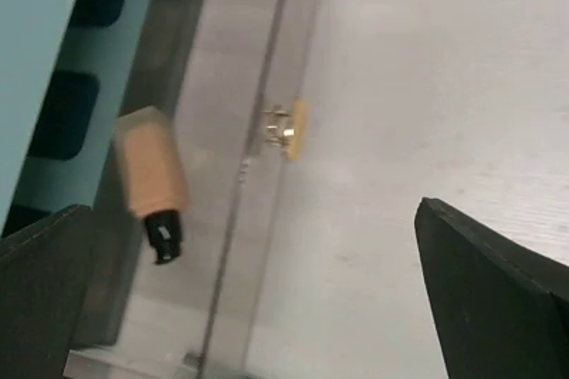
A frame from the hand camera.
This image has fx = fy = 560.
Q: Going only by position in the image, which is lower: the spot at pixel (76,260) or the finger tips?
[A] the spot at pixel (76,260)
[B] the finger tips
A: [A] the spot at pixel (76,260)
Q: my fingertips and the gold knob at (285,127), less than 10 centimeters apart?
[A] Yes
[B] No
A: [B] No
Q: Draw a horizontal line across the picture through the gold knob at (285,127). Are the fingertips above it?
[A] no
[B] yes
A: [A] no
